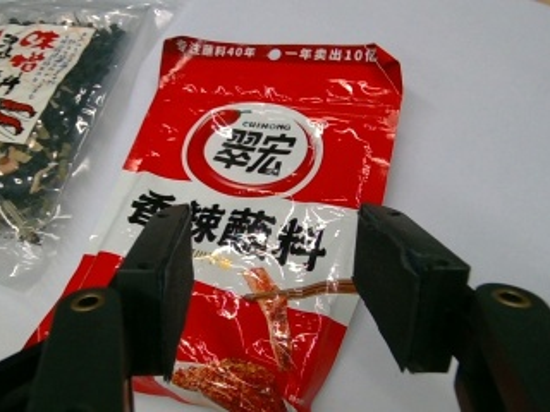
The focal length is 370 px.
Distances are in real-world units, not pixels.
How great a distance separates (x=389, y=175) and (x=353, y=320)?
8.3cm

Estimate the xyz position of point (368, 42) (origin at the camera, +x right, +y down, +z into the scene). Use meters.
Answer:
(0.064, -0.114, 0.265)

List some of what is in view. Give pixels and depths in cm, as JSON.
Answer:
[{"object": "red pouch", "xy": [265, 155], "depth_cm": 21.7}]

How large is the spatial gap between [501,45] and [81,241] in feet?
0.953

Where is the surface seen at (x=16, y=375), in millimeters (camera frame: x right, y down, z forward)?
(-42, 28, 57)

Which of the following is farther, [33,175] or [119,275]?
[33,175]

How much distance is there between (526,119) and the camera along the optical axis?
22.4 centimetres

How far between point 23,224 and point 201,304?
124mm

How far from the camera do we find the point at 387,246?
3.37 inches

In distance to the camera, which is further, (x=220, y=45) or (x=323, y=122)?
(x=220, y=45)

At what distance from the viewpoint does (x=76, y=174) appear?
229 mm

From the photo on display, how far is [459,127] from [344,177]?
0.080 m

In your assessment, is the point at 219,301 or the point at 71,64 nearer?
the point at 219,301

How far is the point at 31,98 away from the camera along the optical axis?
244mm

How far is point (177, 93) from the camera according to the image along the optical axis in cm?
24.5

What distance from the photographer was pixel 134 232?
7.76 inches

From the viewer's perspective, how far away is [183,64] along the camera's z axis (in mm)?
248

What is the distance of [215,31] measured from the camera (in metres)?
0.288
